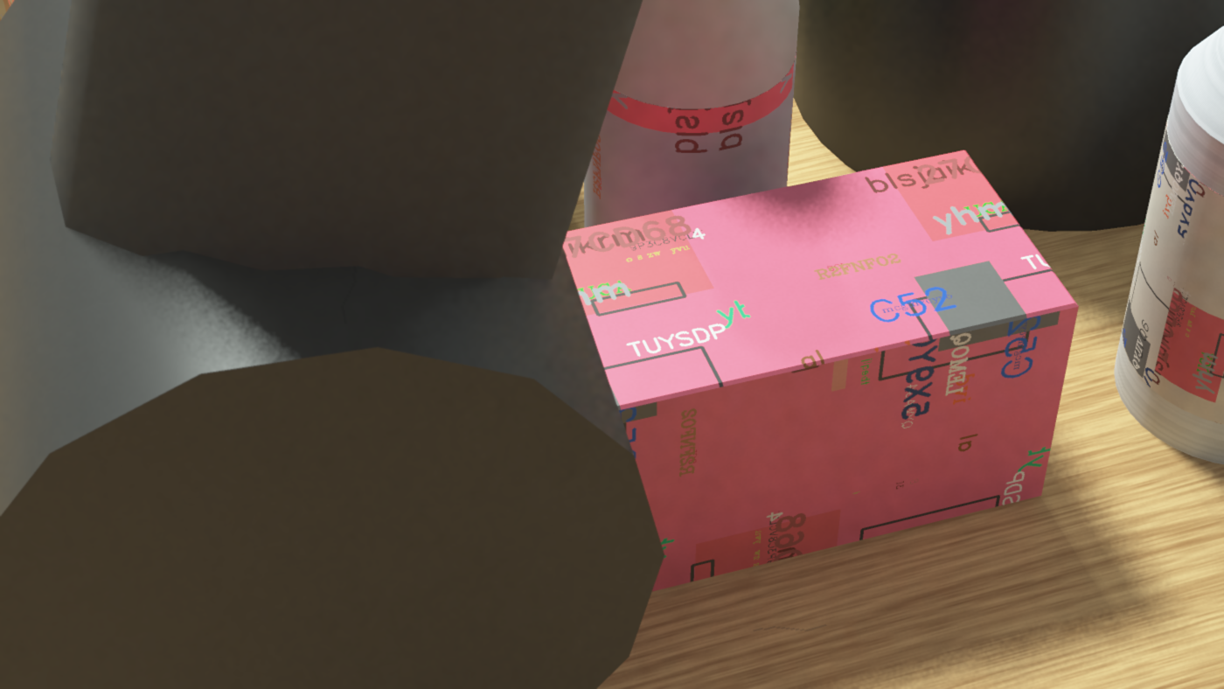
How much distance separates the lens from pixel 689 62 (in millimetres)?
571

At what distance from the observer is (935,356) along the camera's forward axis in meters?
0.54

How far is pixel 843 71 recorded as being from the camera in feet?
2.24

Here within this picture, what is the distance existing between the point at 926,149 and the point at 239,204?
404mm

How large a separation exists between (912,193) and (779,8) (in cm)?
6.1

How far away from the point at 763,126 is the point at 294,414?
1.036 feet

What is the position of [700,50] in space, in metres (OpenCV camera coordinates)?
(0.023, -0.078, 0.570)

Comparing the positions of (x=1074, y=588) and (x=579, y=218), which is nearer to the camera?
(x=1074, y=588)

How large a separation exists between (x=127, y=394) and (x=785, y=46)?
1.063 feet

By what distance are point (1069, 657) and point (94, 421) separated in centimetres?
32.8

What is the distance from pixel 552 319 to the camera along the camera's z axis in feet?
1.07

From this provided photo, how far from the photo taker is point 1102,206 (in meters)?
0.67

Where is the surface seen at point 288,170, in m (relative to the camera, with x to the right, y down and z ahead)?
(-0.044, -0.024, 0.295)

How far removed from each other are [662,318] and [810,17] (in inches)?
7.35

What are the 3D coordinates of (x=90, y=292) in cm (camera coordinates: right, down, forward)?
(-7.5, -0.8, 31.2)

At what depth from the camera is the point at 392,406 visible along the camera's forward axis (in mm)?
302

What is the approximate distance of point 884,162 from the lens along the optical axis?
0.69 metres

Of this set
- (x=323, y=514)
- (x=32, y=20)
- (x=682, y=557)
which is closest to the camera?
(x=323, y=514)

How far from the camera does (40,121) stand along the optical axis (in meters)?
0.35

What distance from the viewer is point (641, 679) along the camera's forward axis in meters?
0.55

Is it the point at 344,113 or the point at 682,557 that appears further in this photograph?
the point at 682,557

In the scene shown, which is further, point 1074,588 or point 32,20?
point 1074,588

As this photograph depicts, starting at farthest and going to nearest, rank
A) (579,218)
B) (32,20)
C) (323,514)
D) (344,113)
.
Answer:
(579,218), (32,20), (323,514), (344,113)
